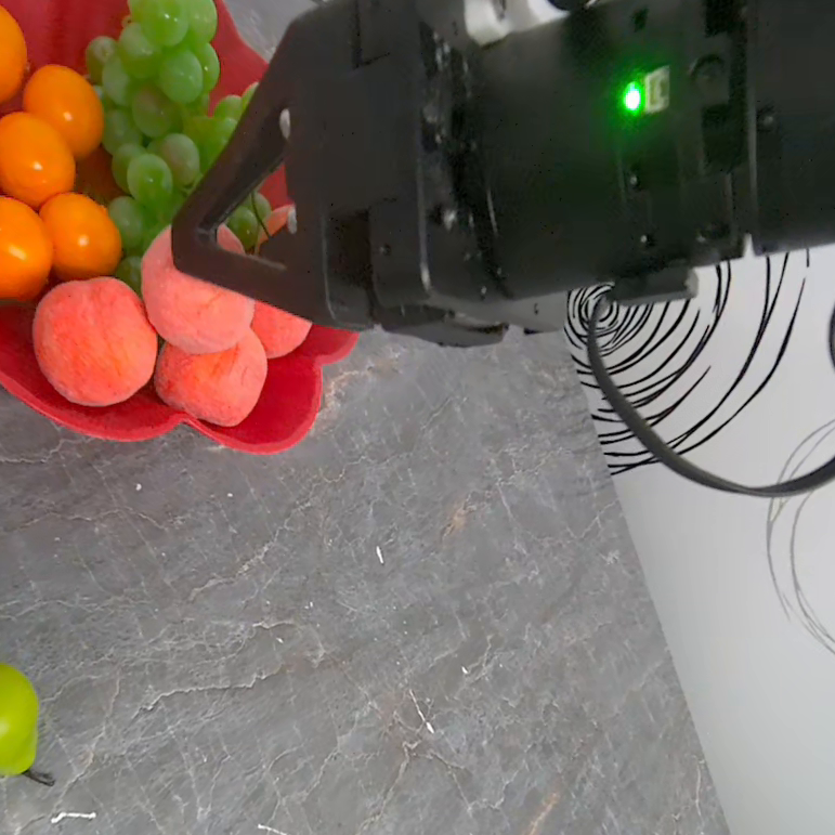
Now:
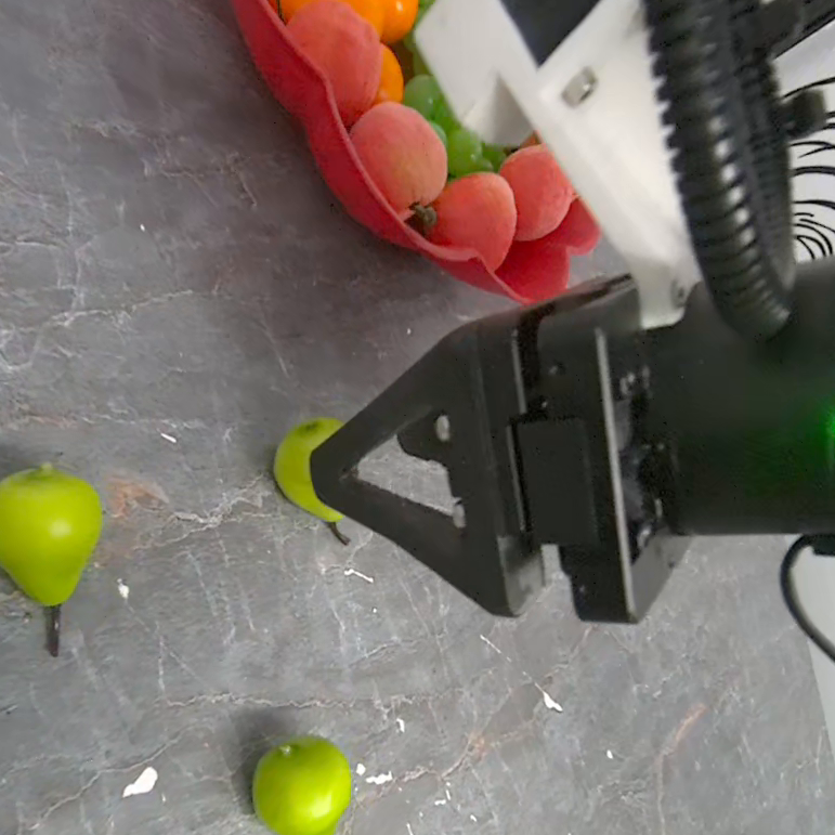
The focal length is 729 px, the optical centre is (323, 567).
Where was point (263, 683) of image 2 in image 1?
out of view
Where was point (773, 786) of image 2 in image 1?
out of view
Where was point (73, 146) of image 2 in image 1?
out of view
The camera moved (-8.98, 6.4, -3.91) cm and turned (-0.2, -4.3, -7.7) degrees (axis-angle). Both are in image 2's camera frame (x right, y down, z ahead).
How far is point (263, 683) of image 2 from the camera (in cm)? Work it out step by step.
Match in image 1: out of view, so can't triangulate
Depth by eye: about 25.0 cm
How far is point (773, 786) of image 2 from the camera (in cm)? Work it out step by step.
Match in image 1: out of view, so can't triangulate
Depth by eye: about 52.0 cm
